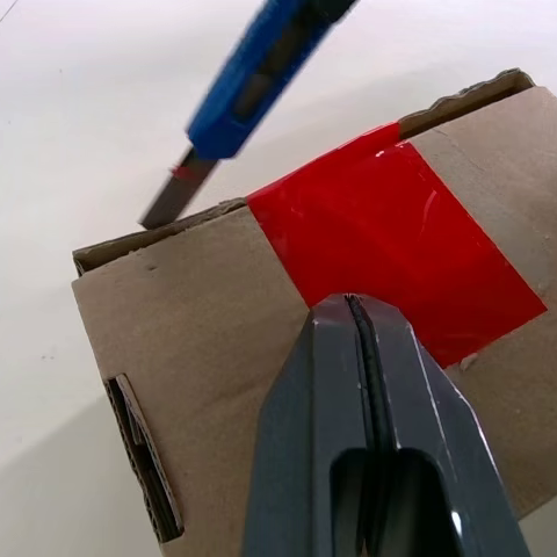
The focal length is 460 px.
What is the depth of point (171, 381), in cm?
9.6
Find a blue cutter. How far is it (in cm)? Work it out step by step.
Location: (258, 71)
Opposite edges: (212, 83), (260, 121)
Span in pixels = sqrt((260 - 212)^2 + (121 - 83)^2) = 61 px
Physical span: about 1.3 cm
Depth = focal length * physical span / span in pixels = 460 * 1.3 / 61 = 9.8 cm
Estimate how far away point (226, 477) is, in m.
0.087
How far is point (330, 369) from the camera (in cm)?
6.6
